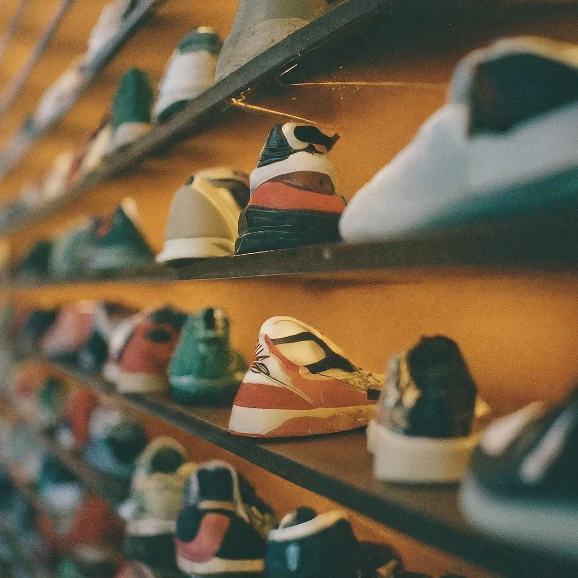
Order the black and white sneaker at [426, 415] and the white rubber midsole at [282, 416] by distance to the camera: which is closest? black and white sneaker
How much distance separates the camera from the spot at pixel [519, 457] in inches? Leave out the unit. 26.0
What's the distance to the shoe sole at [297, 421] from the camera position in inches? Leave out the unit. 37.2
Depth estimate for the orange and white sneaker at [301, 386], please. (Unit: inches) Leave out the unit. 37.6
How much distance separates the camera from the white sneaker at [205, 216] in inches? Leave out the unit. 43.6
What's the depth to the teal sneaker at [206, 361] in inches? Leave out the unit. 44.9
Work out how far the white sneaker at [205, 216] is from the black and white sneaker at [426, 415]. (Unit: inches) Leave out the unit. 17.3
